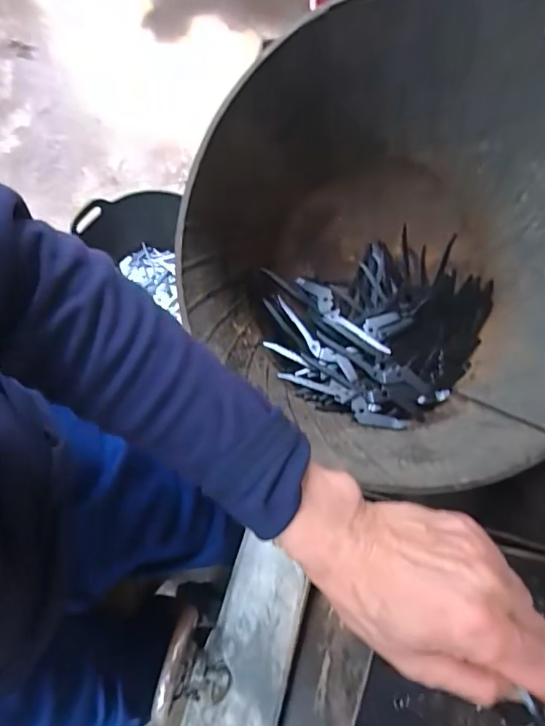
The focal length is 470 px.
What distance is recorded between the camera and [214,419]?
0.254 meters

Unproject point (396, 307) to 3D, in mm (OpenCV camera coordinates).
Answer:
(149, -63, 597)

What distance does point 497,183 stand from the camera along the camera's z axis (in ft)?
1.856

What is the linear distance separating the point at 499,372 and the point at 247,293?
11.65 inches

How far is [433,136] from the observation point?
56.1cm

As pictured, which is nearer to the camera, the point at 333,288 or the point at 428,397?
the point at 428,397

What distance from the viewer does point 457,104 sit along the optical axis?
0.525 meters

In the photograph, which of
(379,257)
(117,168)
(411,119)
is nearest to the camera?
(411,119)

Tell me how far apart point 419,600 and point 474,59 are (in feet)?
1.586

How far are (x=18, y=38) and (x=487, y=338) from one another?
1.783 meters

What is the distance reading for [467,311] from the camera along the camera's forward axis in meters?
0.593

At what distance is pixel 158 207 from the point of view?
1.098 m

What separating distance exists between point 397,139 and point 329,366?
0.266 meters

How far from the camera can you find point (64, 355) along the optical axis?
0.234m

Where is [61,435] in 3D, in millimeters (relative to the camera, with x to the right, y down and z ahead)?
(-178, 63, 373)

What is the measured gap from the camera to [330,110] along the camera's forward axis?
0.520 m

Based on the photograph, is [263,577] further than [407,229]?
No

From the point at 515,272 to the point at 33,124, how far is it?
4.855 ft

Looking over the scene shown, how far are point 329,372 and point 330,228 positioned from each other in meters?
0.194

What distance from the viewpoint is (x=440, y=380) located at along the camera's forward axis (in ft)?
1.866

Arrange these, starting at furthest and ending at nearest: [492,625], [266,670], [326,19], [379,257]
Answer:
[379,257] → [326,19] → [266,670] → [492,625]

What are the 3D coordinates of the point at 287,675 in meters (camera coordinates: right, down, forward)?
(0.012, 0.259, 0.359)
